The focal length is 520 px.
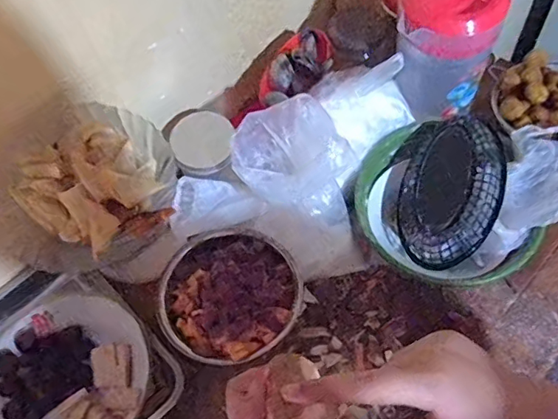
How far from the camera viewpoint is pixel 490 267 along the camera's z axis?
2.027ft

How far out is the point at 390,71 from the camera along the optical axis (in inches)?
25.64

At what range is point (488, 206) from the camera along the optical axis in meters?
0.611

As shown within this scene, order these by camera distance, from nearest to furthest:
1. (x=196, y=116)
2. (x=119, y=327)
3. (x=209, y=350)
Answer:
(x=209, y=350), (x=119, y=327), (x=196, y=116)

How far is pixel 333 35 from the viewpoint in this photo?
769mm

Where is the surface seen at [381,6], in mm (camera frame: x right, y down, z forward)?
(157, -298, 798)

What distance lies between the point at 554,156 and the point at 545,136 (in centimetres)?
2.8

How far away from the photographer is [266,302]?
0.612 meters

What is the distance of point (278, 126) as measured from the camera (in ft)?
2.122

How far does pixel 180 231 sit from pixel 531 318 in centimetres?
46.5

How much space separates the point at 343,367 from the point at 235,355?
140 mm

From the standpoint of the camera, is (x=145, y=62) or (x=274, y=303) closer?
(x=274, y=303)

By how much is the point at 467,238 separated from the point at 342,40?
33.6 cm

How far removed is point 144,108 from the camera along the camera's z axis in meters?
0.711

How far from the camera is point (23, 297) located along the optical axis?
2.282 ft

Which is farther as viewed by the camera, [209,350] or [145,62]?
[145,62]

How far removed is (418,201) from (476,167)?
80mm

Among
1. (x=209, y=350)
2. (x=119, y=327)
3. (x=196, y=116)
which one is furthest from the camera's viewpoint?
(x=196, y=116)

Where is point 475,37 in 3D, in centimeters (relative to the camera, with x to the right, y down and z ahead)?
(24.0, -20.3, 63.0)

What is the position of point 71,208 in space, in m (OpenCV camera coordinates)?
(-0.196, 0.003, 0.526)

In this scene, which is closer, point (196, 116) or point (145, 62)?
point (145, 62)

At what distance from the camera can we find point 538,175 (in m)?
0.642

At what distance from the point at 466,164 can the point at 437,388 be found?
1.346 ft
